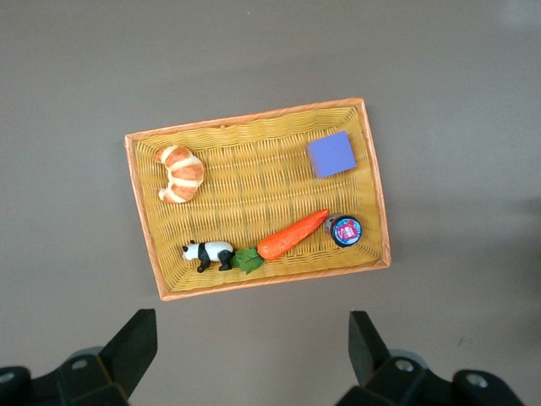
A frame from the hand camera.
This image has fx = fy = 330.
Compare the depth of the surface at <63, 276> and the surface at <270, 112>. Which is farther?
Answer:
The surface at <63, 276> is further away.
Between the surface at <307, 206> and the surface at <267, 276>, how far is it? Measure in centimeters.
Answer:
14.2 centimetres
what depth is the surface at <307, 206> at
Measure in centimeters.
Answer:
Approximately 59.3 centimetres.
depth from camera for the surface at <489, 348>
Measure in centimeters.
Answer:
61.6 centimetres from the camera.
